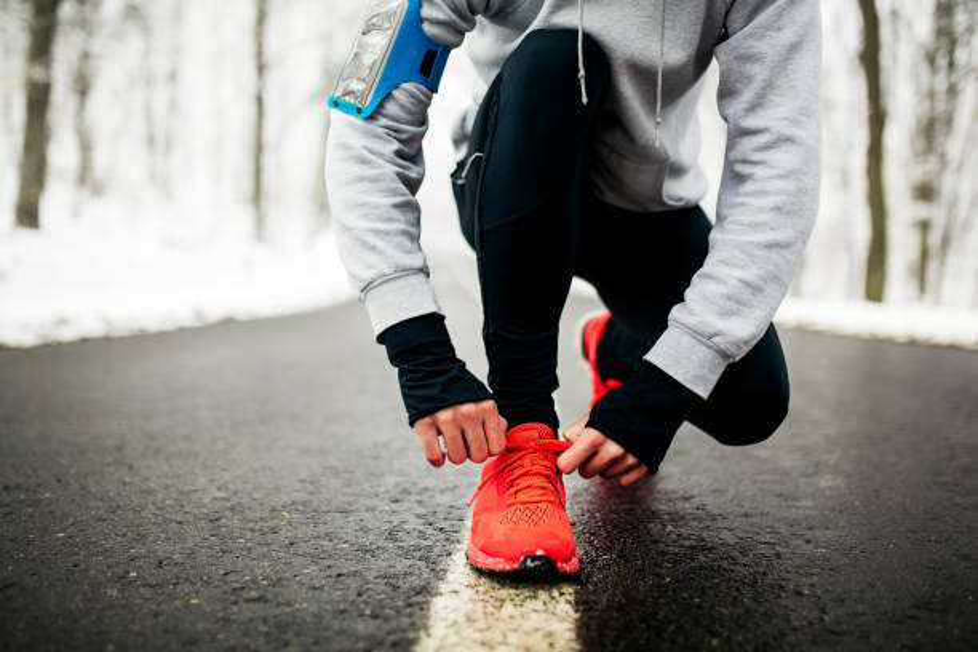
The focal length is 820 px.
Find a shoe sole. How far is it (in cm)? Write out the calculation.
Location: (524, 566)
Endpoints: (469, 560), (579, 571)
Size in the image = √((579 - 469)² + (571 - 560)²) = 111 px
True size ≈ 10.7 cm
Distance = focal length × true size / size in the image = 820 × 10.7 / 111 = 79.0 cm
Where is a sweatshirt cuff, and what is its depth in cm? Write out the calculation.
Location: (687, 360)
Endpoints: (657, 341), (718, 377)
Size in the image = √((718 - 657)² + (377 - 341)²) = 71 px
True size ≈ 7.0 cm
Distance = focal length × true size / size in the image = 820 × 7.0 / 71 = 80.8 cm
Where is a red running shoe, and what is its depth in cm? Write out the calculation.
Location: (523, 508)
Endpoints: (521, 576), (526, 424)
Size in the image = √((526 - 521)² + (576 - 424)²) = 152 px
True size ≈ 15.3 cm
Distance = focal length × true size / size in the image = 820 × 15.3 / 152 = 82.5 cm
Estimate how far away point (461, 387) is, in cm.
77.7
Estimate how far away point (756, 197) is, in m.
0.823
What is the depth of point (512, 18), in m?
0.960
